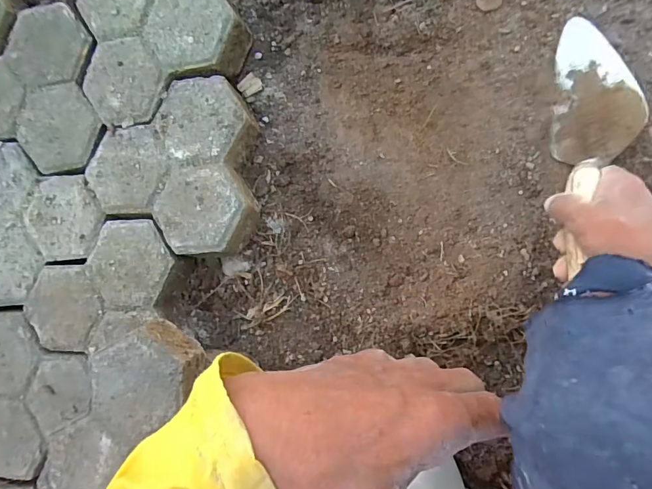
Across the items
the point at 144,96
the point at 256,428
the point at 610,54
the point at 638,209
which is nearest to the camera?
the point at 256,428

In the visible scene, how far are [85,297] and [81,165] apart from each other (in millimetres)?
152

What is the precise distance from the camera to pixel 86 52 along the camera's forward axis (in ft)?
1.628

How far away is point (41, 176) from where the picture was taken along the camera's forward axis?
0.506 meters

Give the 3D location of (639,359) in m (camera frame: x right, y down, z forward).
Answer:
(0.098, 0.036, 0.140)

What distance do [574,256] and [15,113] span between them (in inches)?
23.68

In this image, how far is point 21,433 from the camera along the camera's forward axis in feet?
1.673

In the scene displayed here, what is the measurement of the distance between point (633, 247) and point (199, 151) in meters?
0.398

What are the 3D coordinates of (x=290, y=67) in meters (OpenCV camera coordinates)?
(-0.042, -0.208, 0.521)

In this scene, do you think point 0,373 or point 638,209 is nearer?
point 638,209

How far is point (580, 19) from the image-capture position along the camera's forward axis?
0.459m

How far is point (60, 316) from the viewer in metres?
0.495

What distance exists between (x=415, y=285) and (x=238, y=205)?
212 mm

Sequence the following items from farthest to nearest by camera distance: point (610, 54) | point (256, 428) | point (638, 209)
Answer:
point (610, 54)
point (638, 209)
point (256, 428)

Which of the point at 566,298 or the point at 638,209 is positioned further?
the point at 638,209

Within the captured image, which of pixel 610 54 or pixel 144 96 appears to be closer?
pixel 610 54

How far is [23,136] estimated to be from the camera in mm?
504

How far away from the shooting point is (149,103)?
48.3cm

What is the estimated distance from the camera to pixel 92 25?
1.619ft

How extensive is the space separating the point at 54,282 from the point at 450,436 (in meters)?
0.478

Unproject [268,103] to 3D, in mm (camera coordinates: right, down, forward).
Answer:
(-68, -168, 524)

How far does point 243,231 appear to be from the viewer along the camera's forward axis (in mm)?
482

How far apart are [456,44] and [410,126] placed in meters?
0.102
